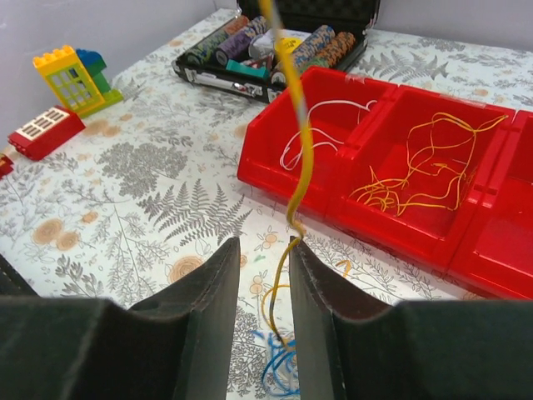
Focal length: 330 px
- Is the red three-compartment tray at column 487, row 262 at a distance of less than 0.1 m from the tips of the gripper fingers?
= Nope.
